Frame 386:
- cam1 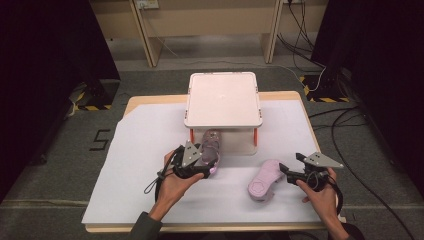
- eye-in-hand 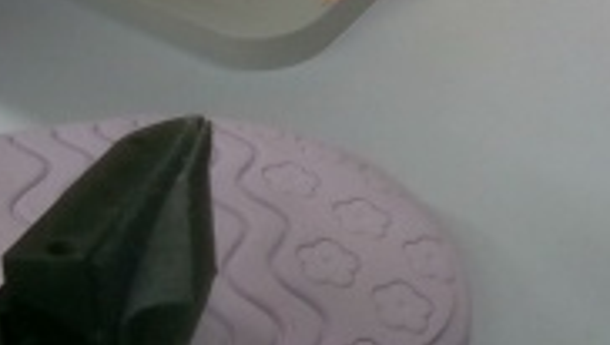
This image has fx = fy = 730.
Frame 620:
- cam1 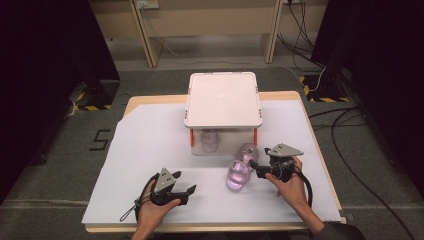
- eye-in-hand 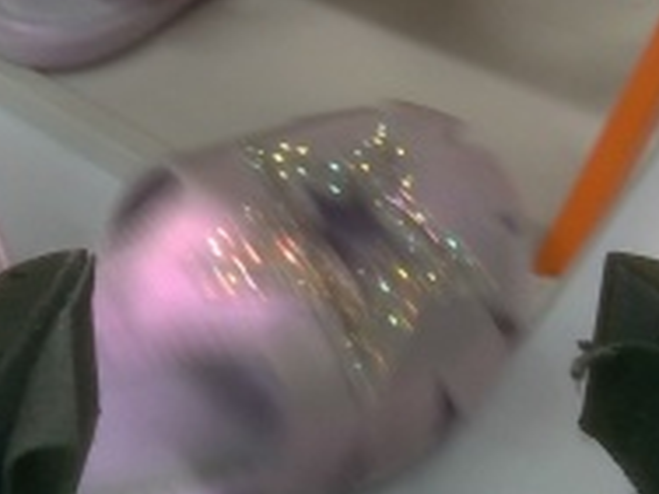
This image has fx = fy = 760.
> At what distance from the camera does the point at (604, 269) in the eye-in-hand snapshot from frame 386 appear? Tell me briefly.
Roughly 0.164 m.
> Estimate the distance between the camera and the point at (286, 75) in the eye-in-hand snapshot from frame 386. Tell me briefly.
I'd estimate 0.217 m.
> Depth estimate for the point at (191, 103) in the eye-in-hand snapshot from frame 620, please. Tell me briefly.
Depth: 0.223 m.
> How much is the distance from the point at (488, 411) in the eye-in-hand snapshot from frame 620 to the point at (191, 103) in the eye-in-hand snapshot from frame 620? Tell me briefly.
The distance is about 0.122 m.
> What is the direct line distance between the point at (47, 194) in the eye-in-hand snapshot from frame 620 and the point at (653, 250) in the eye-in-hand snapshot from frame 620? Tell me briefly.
approx 0.162 m
